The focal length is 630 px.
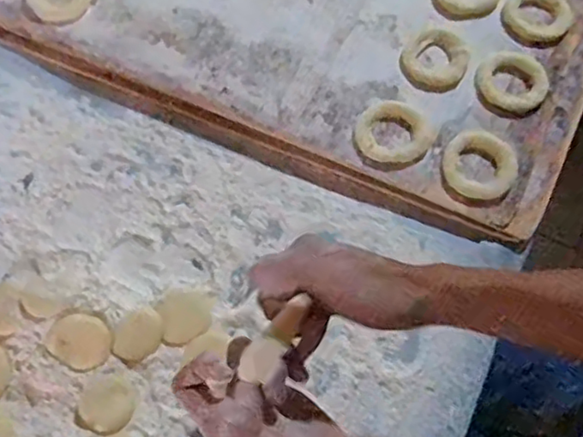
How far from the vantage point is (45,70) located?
2.044 ft

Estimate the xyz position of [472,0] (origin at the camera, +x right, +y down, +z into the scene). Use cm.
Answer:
(17.6, -21.1, 61.4)

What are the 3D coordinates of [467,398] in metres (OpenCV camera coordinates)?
(0.144, 0.148, 0.519)

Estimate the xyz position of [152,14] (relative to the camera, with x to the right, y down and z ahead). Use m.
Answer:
(-0.137, -0.200, 0.623)

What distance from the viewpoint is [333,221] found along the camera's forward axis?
0.57 m

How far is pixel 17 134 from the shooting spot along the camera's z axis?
604 millimetres

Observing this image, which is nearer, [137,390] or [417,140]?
[137,390]

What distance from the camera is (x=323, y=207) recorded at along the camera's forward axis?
0.57 m

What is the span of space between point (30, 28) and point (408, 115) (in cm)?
37.4

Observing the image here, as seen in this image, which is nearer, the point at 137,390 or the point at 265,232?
the point at 137,390

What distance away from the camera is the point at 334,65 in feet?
1.96

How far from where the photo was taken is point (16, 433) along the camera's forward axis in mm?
503

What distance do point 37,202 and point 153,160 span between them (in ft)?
0.36

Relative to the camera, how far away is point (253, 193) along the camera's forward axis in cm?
58.1

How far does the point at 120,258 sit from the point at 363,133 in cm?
24.1

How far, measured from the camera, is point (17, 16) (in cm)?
62.2

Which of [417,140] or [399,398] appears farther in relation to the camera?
[417,140]

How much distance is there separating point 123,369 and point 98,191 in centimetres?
16.6

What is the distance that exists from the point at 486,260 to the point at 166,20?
378 millimetres

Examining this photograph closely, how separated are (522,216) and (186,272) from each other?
300mm

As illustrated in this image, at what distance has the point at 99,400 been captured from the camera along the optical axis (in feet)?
1.66
